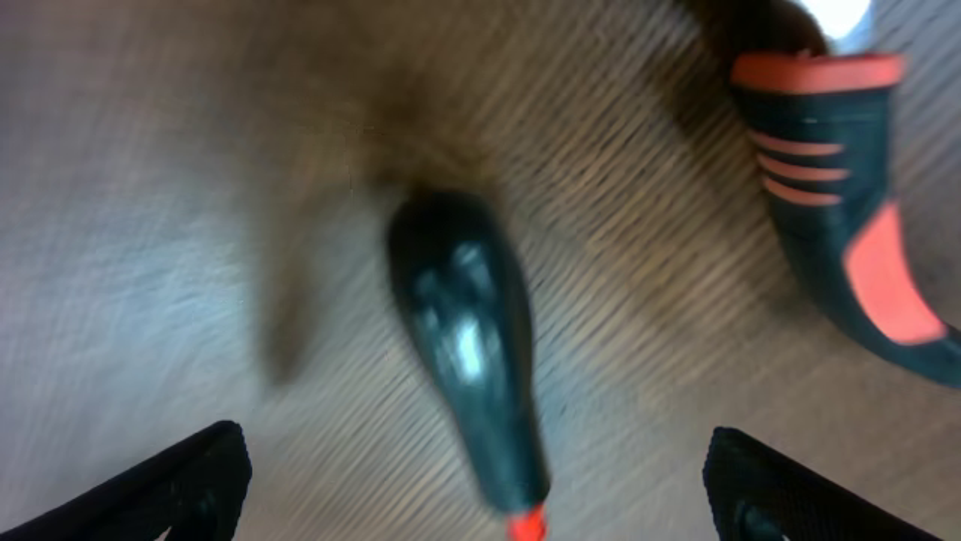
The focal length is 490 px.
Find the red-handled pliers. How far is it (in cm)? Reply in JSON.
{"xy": [813, 92], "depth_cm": 6.4}
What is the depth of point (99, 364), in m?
0.098
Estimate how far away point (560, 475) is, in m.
0.129
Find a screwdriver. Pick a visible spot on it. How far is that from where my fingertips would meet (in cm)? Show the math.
Where the fingertips would meet: pixel (474, 448), depth ~ 9.5 cm
Screwdriver: pixel (458, 287), depth ~ 7.0 cm
Ahead = object depth - fingertip depth = 7.0 - 9.5 = -2.5 cm
Right of the fingertips ~ -0.2 cm
Down from the fingertips ~ -3.2 cm
Total distance = sqrt(ahead**2 + right**2 + down**2) = sqrt((-2.5)**2 + (-0.2)**2 + (-3.2)**2) = 4.1 cm
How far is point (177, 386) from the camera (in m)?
0.103
